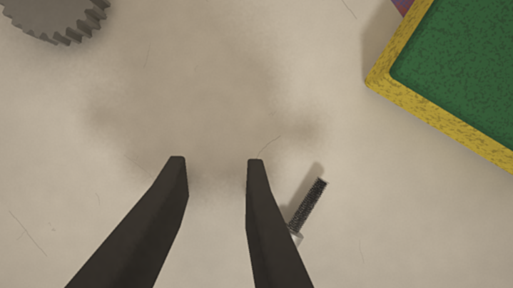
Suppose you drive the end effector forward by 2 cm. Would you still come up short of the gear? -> yes
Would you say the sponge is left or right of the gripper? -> right
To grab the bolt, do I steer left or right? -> right
